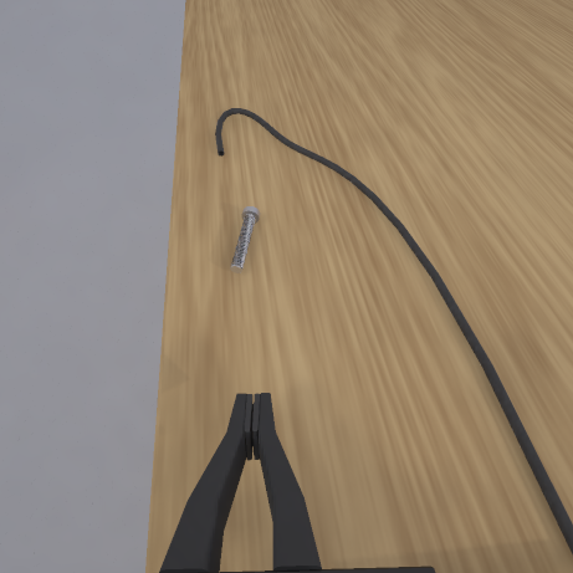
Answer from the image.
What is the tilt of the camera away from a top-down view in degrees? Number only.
34
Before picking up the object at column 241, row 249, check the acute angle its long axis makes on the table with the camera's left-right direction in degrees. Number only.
83
